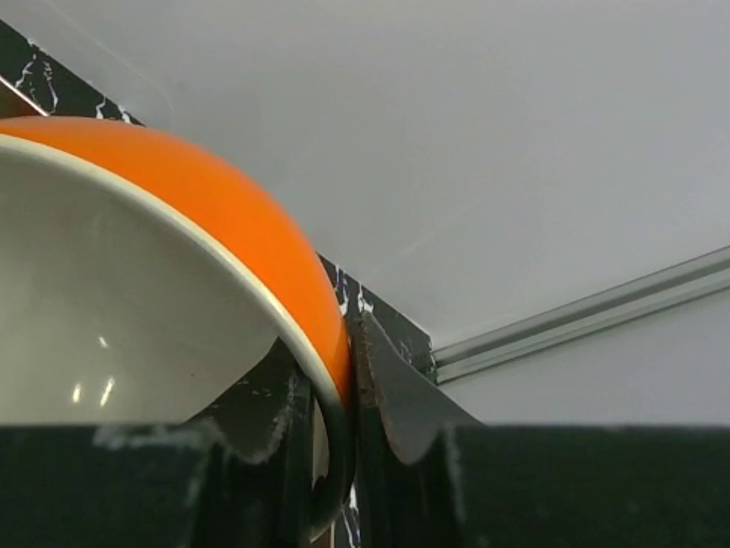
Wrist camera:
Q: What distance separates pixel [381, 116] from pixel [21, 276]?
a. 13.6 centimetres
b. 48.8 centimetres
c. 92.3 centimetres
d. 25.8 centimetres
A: d
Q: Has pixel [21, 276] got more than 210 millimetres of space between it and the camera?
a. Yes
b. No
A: b
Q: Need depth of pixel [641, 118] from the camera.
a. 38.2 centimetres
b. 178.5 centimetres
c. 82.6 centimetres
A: a
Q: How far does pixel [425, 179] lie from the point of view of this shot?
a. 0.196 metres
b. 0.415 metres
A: b
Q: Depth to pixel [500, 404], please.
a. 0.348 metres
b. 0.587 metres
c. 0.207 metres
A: b
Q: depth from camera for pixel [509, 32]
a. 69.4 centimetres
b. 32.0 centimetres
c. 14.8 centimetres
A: b
